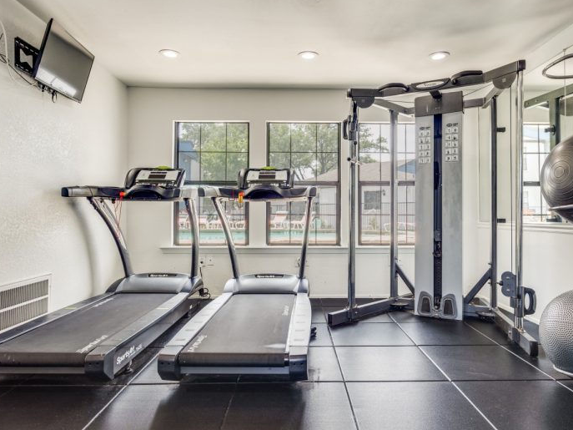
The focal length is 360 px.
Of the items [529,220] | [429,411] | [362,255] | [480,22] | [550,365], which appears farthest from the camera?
[362,255]

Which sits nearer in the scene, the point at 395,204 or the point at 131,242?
the point at 395,204

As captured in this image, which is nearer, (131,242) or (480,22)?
(480,22)

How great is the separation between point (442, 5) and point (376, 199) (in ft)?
8.31

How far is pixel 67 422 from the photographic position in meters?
1.95

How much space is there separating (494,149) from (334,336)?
8.05 ft

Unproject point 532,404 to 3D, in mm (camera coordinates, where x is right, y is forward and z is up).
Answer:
(1409, 1957, -1082)

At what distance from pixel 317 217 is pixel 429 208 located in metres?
1.63

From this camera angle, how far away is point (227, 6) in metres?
2.84

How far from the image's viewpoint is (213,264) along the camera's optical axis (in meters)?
4.70

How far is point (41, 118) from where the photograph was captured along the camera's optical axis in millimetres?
3208

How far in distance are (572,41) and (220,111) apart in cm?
381

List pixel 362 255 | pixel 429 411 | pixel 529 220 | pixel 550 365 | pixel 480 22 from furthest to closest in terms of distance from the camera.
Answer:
pixel 362 255 → pixel 529 220 → pixel 480 22 → pixel 550 365 → pixel 429 411

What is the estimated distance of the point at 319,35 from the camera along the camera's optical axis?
10.7 ft

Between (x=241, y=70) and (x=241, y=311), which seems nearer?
(x=241, y=311)

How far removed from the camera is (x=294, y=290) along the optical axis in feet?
12.5

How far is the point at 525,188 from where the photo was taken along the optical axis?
12.1ft

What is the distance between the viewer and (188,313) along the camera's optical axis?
154 inches

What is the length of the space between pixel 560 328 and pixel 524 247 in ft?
6.16

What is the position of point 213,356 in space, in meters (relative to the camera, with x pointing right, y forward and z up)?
(-0.45, 2.26, -0.88)

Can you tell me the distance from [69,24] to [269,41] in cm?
173

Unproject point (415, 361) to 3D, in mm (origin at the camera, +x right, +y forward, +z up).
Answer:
(963, 2591, -1080)

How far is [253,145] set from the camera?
4736 mm
